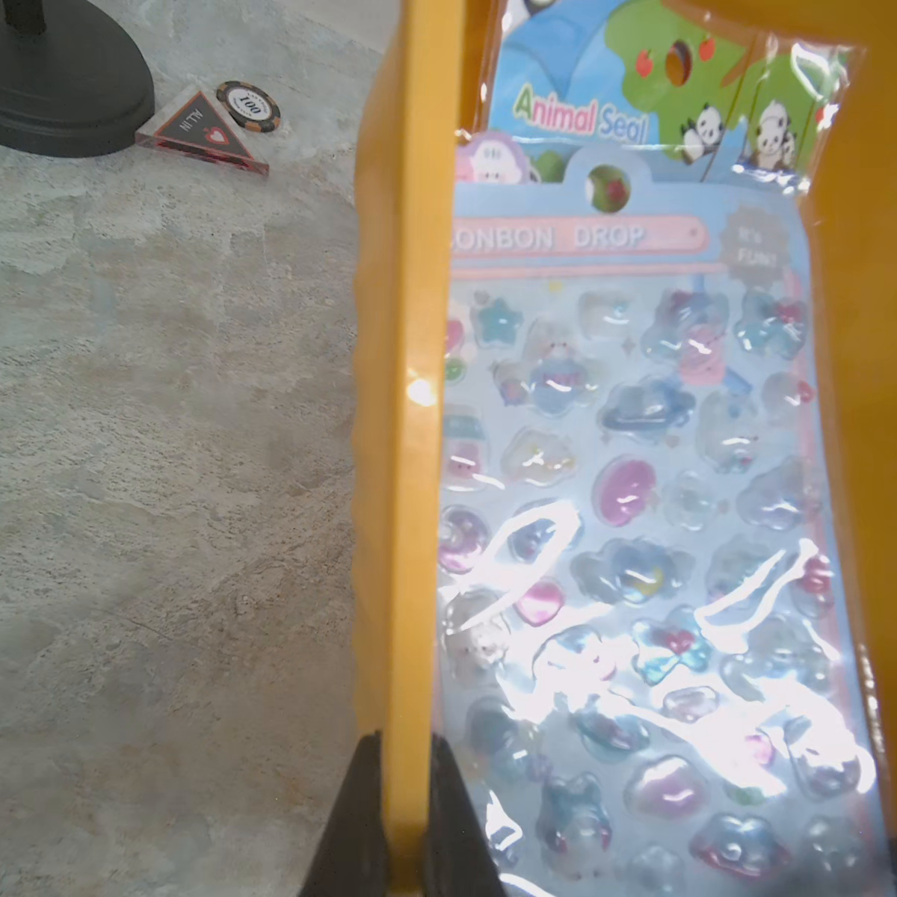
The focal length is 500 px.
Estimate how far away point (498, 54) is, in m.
0.109
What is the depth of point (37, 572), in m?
0.173
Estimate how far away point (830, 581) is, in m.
0.144
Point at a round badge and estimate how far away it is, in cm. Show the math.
Pixel: (243, 98)
Opposite edges: (228, 81), (271, 130)
Size in the image = sqrt((271 - 228)**2 + (130 - 81)**2) = 65 px
Real size ~ 4.1 cm
Distance = focal length * real size / size in the image = 500 * 4.1 / 65 = 31.5 cm
